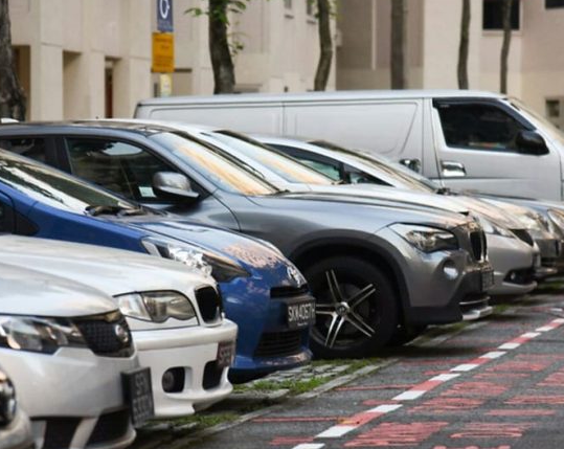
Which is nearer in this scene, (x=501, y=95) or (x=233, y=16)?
(x=501, y=95)

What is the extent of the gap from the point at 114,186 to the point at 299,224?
134 cm

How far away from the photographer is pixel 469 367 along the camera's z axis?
46.6ft

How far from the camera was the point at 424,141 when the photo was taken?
22642 mm

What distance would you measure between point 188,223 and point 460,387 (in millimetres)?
2204

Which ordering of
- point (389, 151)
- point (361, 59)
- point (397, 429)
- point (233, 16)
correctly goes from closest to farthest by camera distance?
1. point (397, 429)
2. point (389, 151)
3. point (233, 16)
4. point (361, 59)

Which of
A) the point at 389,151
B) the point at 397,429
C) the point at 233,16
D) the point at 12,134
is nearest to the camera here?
the point at 397,429

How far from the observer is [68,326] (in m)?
8.10

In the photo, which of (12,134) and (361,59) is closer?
(12,134)

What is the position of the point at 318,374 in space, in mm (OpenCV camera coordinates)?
(246, 1004, 13829)

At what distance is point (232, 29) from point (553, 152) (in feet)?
88.2

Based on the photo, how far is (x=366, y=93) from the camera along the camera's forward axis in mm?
22815

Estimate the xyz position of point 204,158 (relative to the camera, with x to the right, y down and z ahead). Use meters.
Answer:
(-0.53, -0.45, 14.03)

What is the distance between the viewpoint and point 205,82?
46335 mm

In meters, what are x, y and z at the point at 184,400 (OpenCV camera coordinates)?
(-0.47, 0.84, 9.90)

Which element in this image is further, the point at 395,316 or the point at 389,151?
the point at 389,151

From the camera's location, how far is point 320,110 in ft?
74.2

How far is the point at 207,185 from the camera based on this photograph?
1379 centimetres

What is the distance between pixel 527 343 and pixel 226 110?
7.40m

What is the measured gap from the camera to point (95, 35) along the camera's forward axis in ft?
125

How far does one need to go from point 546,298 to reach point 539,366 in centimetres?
734

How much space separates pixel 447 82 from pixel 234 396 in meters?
54.1

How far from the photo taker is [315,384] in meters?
13.1
